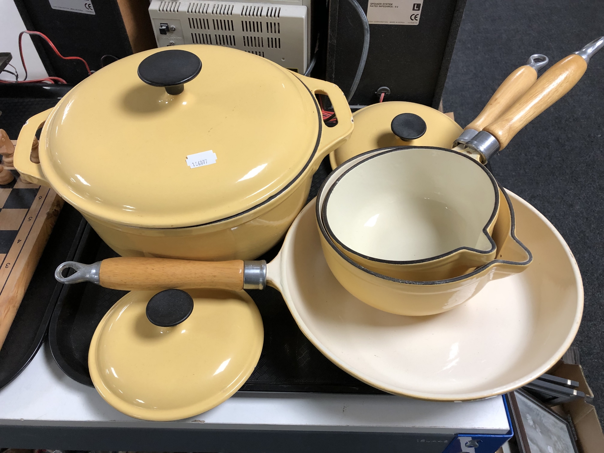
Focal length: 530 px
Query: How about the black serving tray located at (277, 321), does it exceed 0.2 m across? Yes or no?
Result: Yes
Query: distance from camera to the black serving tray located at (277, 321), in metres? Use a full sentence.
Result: From the lens, the black serving tray located at (277, 321) is about 0.515 m away.
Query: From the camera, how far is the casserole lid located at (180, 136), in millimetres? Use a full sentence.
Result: Seen from the camera, the casserole lid located at (180, 136) lies at a depth of 432 mm.
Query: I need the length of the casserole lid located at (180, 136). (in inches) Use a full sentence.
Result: Measured along its longest side, the casserole lid located at (180, 136) is about 9.1 in.
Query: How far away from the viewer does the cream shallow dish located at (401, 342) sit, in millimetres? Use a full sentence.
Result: From the viewpoint of this photo, the cream shallow dish located at (401, 342) is 471 mm away.
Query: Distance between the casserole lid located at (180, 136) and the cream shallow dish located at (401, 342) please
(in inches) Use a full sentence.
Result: Measured point to point, the casserole lid located at (180, 136) and the cream shallow dish located at (401, 342) are 10.3 in apart.
